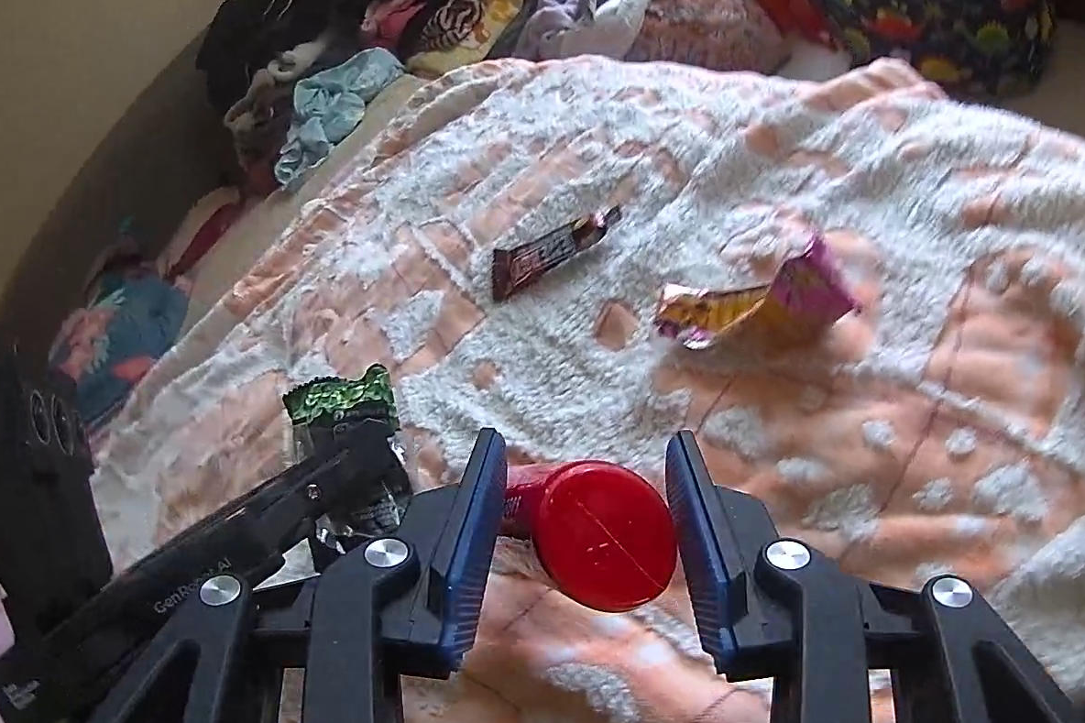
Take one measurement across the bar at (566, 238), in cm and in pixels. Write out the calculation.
Real span ~ 8.2 cm
Edge pixels: (490, 279), (621, 210)
Span in pixels = sqrt((621 - 490)**2 + (279 - 210)**2) = 148 px
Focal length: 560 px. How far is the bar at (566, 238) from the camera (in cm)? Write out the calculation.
Depth = focal length * real span / span in pixels = 560 * 8.2 / 148 = 31.0 cm
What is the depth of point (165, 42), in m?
1.620
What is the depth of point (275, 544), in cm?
12.9
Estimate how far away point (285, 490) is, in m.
0.149
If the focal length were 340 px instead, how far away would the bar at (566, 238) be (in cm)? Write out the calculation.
Depth = focal length * real span / span in pixels = 340 * 8.2 / 148 = 18.8 cm
